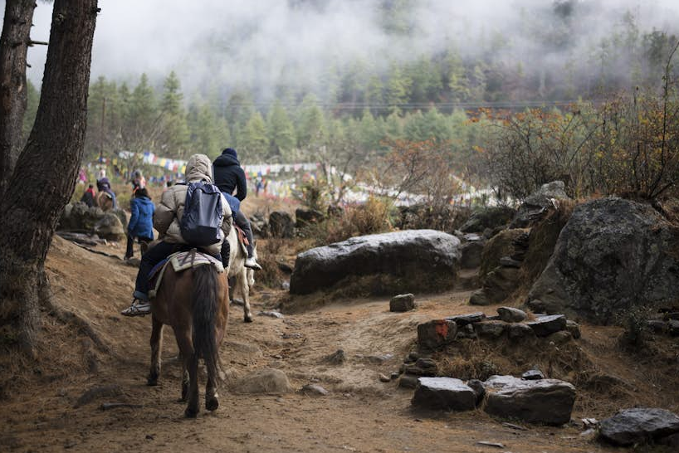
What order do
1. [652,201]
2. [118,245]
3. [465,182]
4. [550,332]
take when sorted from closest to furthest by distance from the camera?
[550,332] → [652,201] → [118,245] → [465,182]

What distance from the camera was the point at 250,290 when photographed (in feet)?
45.2

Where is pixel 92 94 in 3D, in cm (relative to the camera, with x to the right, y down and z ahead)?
(-2625, -1399, 6912)

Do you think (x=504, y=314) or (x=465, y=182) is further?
(x=465, y=182)

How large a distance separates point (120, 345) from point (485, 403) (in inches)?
168

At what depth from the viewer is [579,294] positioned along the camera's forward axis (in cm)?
806

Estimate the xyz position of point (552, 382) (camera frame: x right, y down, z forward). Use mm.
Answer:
(1930, 1411, 5878)

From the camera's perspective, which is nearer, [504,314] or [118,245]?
[504,314]

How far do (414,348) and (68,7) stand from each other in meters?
5.31

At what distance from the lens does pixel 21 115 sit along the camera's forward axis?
10.6 meters

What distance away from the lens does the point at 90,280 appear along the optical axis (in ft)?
30.7

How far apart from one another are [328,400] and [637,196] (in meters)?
5.06

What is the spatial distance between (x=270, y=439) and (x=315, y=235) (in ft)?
40.2

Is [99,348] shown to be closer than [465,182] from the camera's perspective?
Yes

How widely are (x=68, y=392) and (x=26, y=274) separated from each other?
1.35 meters

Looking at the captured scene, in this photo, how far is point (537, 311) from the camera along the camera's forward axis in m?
8.08

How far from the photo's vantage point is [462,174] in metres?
20.6

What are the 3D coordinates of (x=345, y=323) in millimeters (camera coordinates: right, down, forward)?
(95, 1468, 9864)

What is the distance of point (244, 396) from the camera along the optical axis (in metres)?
6.46

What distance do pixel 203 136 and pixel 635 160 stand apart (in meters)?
72.1

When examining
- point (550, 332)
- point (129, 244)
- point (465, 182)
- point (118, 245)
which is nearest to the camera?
point (550, 332)

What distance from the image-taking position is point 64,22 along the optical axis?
672 centimetres

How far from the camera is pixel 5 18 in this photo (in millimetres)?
10091
